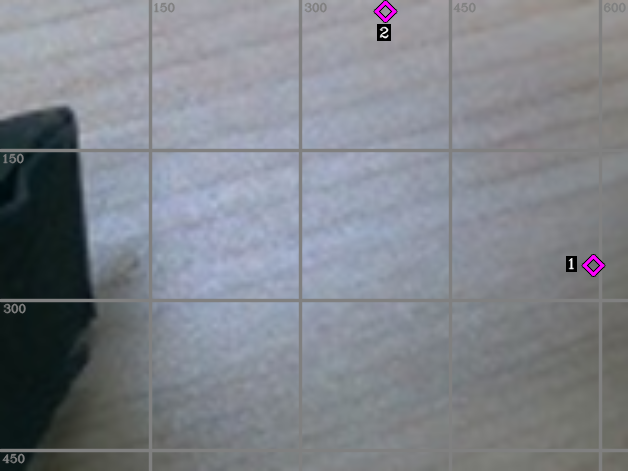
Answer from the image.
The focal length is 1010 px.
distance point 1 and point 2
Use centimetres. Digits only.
3.9

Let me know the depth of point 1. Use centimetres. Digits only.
10.7

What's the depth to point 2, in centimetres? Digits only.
12.0

